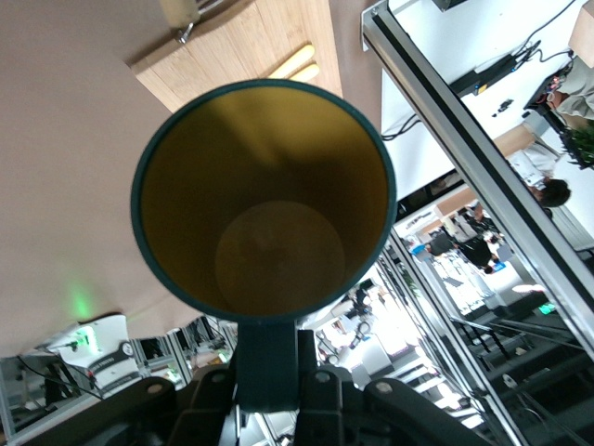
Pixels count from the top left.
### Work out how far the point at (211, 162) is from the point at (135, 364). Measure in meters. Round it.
It comes to 1.13 meters.

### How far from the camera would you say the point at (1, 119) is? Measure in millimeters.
381 millimeters.

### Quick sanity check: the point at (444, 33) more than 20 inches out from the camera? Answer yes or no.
Yes.

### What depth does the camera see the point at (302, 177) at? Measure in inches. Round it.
About 6 inches.

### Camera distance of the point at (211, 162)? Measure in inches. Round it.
About 6 inches from the camera.

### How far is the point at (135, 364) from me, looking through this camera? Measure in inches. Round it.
Estimated at 42 inches.

